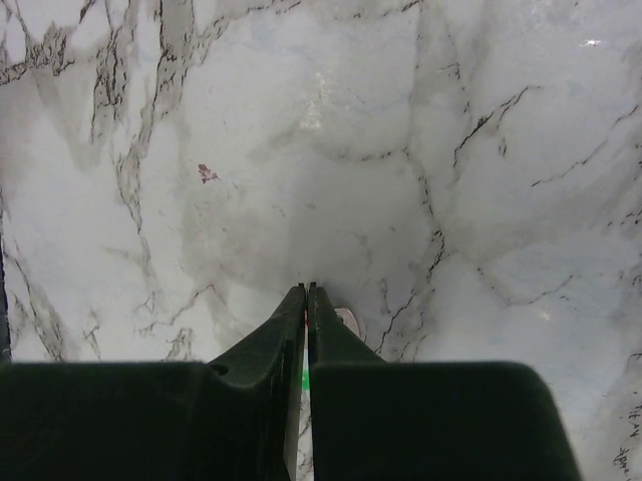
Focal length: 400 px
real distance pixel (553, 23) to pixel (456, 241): 65 mm
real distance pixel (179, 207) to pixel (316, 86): 76 mm
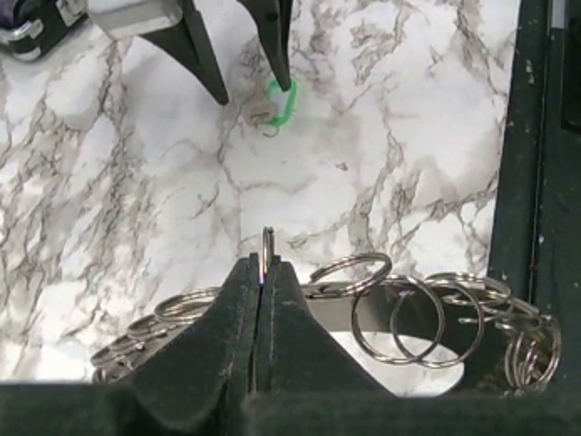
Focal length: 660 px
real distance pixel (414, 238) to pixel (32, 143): 291 mm
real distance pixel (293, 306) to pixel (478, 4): 505 mm
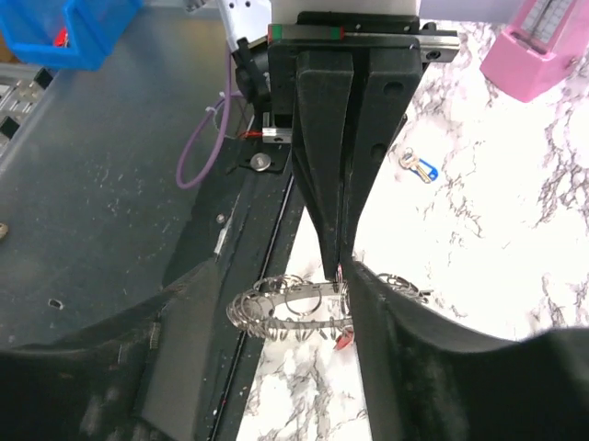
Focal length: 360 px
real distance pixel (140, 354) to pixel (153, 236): 458 mm
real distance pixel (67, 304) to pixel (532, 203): 612 mm
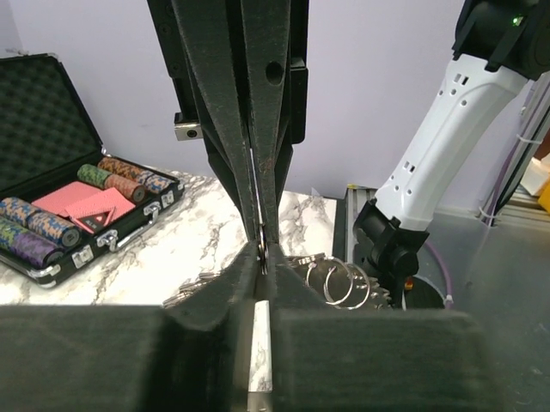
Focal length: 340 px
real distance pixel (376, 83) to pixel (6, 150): 673 mm
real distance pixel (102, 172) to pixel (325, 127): 448 mm
